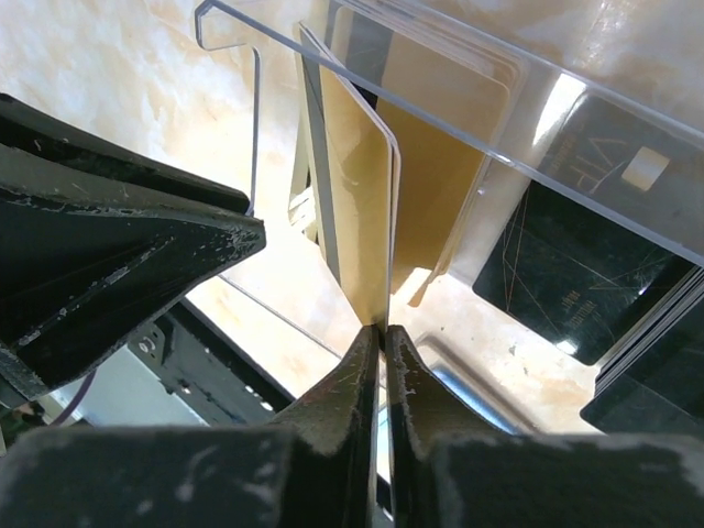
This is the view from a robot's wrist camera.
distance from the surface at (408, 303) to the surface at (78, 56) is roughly 22.3 centimetres
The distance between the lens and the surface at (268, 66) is 19.5 centimetres.
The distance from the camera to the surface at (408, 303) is 22.0 centimetres.
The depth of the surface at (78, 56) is 27.1 centimetres.
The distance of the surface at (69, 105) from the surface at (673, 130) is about 32.2 centimetres.
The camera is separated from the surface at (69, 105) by 30.4 centimetres.
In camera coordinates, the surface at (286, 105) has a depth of 20.1 centimetres.
